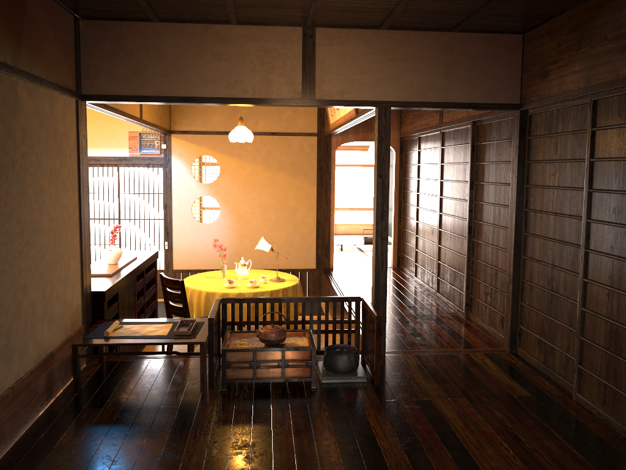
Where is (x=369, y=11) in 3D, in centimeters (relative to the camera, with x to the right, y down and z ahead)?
(39, -144, 376)

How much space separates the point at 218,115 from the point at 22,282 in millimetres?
5204

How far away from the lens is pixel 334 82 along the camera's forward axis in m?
4.21

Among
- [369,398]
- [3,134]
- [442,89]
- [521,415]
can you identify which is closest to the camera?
[3,134]

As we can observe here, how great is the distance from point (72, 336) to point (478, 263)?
370 cm

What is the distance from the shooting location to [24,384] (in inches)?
122

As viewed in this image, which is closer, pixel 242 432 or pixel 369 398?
pixel 242 432

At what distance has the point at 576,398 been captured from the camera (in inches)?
141

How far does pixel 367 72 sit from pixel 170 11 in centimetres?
152

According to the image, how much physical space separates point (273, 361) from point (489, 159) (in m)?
2.85

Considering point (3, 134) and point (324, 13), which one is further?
point (324, 13)

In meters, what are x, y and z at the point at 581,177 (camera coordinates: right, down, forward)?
(1.80, -0.28, 3.63)

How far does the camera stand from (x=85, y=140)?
4.15 meters

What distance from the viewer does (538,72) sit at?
13.3 ft

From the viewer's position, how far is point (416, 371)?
408 cm

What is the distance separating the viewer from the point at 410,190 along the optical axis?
789cm

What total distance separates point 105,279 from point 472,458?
132 inches

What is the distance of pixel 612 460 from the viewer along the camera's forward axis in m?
2.85

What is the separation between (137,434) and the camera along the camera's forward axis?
121 inches

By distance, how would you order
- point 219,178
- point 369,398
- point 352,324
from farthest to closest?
point 219,178, point 352,324, point 369,398

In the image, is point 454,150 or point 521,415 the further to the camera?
point 454,150

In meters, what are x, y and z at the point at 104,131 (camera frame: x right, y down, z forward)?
(-3.02, -1.26, 7.83)

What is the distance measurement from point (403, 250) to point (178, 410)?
5436 mm
